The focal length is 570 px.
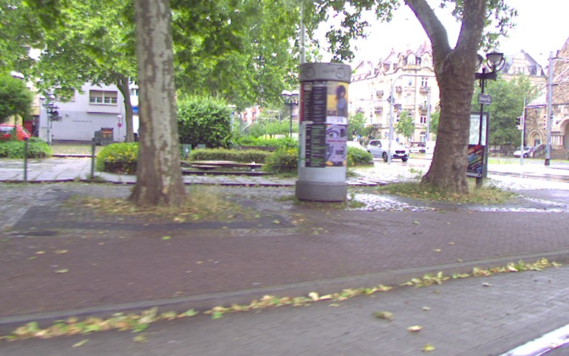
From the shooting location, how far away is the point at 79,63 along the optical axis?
158 feet

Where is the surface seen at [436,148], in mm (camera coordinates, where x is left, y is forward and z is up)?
(-3798, 14299, 718)

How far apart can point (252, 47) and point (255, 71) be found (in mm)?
2114

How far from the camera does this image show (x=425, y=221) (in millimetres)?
9702

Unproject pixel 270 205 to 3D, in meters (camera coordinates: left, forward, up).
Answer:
(0.28, 11.14, -0.50)

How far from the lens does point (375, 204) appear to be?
12.0 meters

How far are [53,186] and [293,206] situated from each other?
18.3ft

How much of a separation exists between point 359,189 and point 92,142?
22.3 feet

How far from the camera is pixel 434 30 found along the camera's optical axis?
1423 centimetres

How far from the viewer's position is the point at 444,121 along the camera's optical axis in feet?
46.0

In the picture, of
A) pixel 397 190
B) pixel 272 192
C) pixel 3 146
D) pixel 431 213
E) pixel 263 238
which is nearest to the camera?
pixel 263 238

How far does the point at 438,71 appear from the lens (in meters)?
13.9

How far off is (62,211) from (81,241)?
232cm

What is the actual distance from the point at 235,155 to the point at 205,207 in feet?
47.6

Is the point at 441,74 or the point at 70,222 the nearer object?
the point at 70,222

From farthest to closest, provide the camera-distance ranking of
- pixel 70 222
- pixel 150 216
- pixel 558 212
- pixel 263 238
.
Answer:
pixel 558 212, pixel 150 216, pixel 70 222, pixel 263 238

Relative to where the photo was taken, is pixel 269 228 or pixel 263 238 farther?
pixel 269 228

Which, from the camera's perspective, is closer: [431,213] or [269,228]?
[269,228]

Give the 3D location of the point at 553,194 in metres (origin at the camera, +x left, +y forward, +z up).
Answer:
(-7.17, 15.41, -0.42)

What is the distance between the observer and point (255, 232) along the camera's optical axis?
8.04 m

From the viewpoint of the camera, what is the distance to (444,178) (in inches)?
558

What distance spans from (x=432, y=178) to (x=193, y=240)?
8.60 meters

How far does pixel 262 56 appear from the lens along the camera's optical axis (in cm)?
5133
